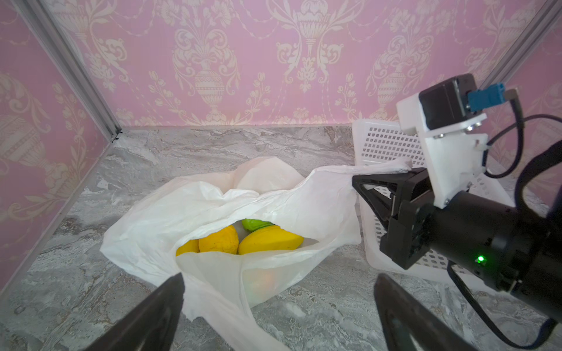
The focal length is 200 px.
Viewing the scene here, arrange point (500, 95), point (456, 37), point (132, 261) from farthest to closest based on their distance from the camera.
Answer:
point (456, 37)
point (132, 261)
point (500, 95)

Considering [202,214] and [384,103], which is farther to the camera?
[384,103]

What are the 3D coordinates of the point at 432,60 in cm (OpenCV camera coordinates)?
(44.9, -30.4, 57.5)

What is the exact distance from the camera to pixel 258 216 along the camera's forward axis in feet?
0.942

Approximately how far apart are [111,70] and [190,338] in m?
0.622

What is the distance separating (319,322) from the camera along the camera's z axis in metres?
0.312

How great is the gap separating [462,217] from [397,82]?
0.588 metres

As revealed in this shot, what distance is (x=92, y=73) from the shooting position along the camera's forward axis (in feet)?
1.728

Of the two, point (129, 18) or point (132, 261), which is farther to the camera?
point (129, 18)

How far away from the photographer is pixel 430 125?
160mm

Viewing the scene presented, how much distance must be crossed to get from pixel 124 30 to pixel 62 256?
47.3 cm

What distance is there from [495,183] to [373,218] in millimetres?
276

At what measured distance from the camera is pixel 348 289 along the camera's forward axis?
34.4cm

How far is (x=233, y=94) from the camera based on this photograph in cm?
59.6

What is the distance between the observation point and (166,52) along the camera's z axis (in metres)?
0.506

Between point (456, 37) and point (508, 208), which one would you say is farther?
point (456, 37)

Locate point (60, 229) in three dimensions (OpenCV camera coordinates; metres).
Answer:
(-0.434, 0.107, 0.391)

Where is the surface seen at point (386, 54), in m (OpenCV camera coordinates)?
(0.303, -0.309, 0.552)

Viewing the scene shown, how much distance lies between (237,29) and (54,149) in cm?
51.0

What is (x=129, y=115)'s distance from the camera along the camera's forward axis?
615 mm

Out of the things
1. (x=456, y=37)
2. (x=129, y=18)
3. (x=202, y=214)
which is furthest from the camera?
(x=456, y=37)

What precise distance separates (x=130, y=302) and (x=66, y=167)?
1.302ft

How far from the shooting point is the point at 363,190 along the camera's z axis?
0.827 feet
